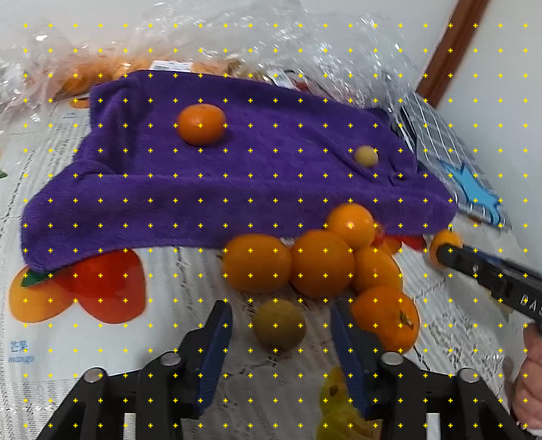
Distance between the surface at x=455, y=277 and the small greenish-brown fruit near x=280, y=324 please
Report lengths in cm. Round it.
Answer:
20 centimeters.
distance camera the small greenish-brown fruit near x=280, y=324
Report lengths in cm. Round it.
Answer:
11 centimeters.
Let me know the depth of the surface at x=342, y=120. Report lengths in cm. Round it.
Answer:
34 centimeters.
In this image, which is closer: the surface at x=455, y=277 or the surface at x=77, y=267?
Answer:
The surface at x=77, y=267.
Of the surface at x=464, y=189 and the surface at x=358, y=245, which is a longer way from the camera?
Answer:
The surface at x=464, y=189.
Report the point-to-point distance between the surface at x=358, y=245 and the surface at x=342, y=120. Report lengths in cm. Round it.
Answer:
24 centimeters.
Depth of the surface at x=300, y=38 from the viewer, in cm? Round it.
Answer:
36 centimeters.
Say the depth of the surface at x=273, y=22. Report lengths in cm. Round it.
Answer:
35 centimeters.
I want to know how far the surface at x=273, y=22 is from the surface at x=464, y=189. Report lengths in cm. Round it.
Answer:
40 centimeters.
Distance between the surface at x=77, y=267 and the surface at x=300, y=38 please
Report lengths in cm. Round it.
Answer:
43 centimeters.
